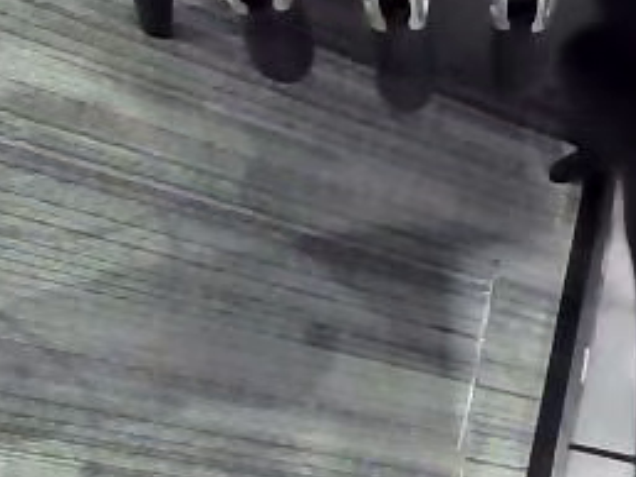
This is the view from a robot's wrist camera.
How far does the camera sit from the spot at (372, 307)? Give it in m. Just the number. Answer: 0.666
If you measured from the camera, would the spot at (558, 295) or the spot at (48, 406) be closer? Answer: spot at (48, 406)
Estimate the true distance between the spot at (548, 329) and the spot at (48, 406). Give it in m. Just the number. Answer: 0.422
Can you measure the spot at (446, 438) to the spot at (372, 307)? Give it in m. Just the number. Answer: 0.137
